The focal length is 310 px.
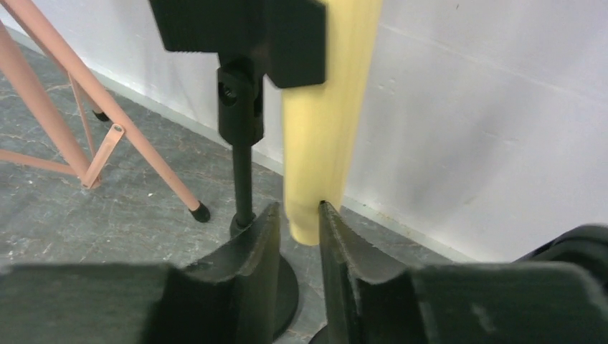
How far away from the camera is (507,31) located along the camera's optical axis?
9.69 inches

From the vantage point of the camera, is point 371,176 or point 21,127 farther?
point 21,127

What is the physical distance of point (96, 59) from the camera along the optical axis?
0.541 meters

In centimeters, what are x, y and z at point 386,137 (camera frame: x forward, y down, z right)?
(36.6, -4.1, 9.9)

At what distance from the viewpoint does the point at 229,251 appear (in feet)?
0.287

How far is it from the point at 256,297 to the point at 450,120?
30.3cm

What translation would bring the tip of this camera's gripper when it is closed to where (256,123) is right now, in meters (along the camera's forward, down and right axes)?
(0.006, -0.042, -0.022)

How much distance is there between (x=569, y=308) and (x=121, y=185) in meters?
0.460

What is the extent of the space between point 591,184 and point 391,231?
0.211 meters

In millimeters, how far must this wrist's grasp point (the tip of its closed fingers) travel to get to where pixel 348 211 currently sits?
291

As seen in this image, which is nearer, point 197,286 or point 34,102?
point 197,286

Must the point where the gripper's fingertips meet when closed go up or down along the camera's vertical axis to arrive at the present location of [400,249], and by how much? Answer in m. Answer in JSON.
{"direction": "down", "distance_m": 0.084}

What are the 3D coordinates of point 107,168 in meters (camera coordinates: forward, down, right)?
(0.420, -0.006, -0.265)

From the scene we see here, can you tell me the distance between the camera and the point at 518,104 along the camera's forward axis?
0.277m

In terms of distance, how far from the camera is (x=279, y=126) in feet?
1.447

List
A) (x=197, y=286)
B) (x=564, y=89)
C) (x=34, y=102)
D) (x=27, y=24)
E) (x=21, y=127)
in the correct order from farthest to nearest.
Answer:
(x=21, y=127) → (x=34, y=102) → (x=564, y=89) → (x=27, y=24) → (x=197, y=286)

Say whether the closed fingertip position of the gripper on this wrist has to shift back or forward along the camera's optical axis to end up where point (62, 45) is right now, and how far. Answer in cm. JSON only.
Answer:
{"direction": "forward", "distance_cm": 7.7}

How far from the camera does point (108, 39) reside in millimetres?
491

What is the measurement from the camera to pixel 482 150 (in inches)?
12.58

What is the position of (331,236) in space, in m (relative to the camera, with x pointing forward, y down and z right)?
(0.101, 0.021, 0.009)

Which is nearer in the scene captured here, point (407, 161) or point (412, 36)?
point (412, 36)

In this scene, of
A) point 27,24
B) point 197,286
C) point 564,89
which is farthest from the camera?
point 564,89

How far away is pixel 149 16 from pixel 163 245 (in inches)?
12.11

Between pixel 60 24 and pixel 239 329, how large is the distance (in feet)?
2.198

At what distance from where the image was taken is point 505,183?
0.332 m

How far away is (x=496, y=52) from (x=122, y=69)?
54.3cm
